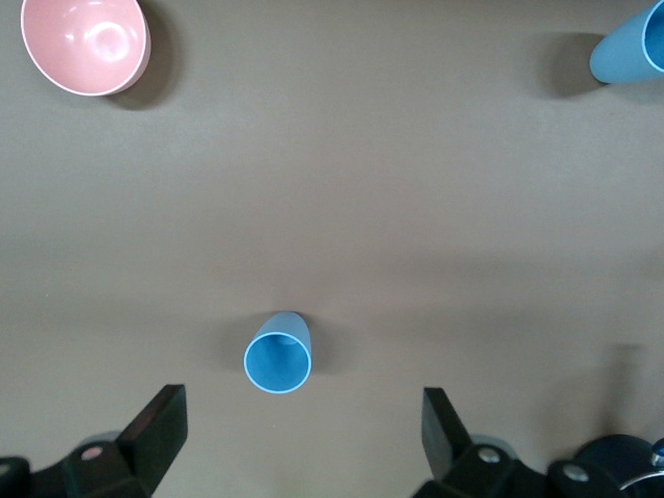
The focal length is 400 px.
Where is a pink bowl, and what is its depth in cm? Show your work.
Location: (86, 44)
Edge pixels: (26, 48), (149, 48)
Size in the image = 149 - 26 = 123 px
Real size: about 13.5 cm
Depth = focal length * real size / size in the image = 400 * 13.5 / 123 = 43.9 cm
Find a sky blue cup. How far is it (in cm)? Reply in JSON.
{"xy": [278, 354], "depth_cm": 54.6}
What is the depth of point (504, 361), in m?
0.579
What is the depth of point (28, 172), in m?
0.520
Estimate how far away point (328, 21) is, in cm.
48.6
